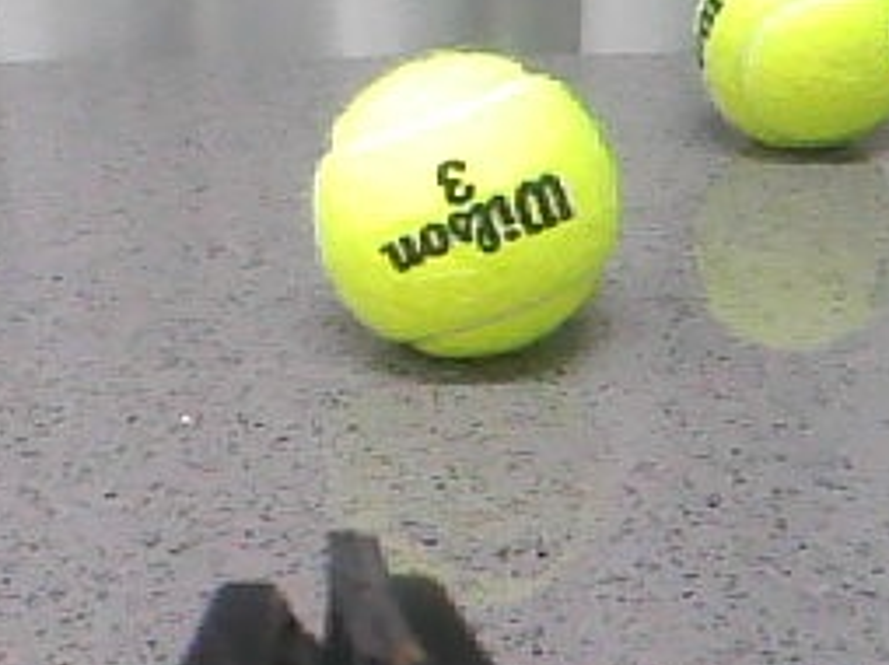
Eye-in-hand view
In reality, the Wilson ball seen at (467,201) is 0.07 m wide.
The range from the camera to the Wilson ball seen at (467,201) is 0.37 m.
